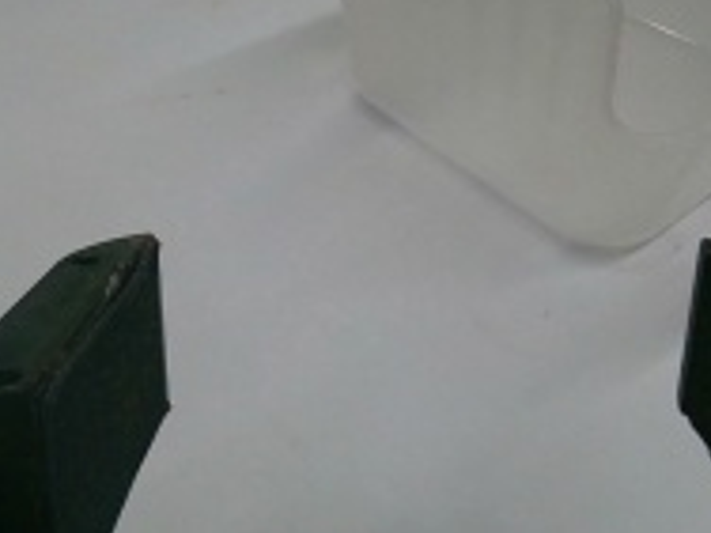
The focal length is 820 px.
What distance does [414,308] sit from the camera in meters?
0.24

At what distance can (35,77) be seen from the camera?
324mm

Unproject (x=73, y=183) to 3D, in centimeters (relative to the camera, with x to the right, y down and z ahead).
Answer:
(-9.7, -2.9, 28.0)

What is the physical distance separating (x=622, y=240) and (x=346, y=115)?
0.368 feet

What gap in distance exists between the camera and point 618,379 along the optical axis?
22.0 cm

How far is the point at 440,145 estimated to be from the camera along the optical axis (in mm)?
276

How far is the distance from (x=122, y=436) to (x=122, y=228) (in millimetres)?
188

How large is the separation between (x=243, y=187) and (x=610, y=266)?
121 millimetres

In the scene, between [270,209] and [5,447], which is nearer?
[5,447]

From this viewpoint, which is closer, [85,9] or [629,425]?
[629,425]

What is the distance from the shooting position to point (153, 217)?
26.7cm

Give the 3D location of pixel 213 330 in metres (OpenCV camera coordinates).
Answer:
(-0.040, 0.018, 0.233)

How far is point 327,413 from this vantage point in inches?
8.40

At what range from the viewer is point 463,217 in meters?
0.27

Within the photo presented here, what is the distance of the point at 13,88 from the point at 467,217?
187mm

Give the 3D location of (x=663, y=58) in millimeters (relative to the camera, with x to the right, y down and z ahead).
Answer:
(86, -58, 227)

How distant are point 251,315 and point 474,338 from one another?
0.06m

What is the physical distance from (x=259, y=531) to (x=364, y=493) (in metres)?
0.03

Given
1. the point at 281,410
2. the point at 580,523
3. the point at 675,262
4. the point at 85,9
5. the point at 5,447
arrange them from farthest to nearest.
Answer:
the point at 85,9 > the point at 675,262 > the point at 281,410 > the point at 580,523 > the point at 5,447

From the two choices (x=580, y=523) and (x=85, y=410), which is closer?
(x=85, y=410)

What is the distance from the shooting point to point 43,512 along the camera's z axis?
6.9 centimetres

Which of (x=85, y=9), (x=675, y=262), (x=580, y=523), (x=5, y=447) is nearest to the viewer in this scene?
(x=5, y=447)

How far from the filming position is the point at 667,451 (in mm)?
205
